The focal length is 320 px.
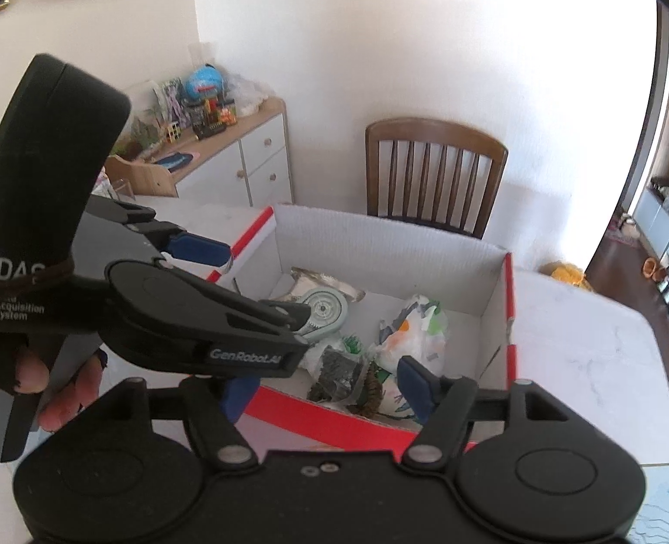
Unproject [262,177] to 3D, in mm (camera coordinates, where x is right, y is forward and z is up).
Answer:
(-243, 1051, 324)

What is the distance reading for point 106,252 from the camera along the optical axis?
101 mm

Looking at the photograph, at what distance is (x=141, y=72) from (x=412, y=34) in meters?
0.870

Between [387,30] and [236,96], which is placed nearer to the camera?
[387,30]

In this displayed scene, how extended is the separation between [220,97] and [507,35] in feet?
3.151

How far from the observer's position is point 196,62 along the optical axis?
966mm

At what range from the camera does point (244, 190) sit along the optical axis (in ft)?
3.135

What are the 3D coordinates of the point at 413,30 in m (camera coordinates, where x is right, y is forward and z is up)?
(0.244, 0.768, 0.747)

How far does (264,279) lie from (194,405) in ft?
1.073

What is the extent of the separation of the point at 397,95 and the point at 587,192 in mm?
769

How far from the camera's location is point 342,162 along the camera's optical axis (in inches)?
45.96

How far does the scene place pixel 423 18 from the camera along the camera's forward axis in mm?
728

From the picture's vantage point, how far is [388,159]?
1.028 m

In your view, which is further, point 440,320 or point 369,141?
point 369,141

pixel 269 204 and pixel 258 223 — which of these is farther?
pixel 269 204

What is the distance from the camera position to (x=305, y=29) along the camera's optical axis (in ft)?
2.796

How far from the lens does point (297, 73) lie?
38.32 inches
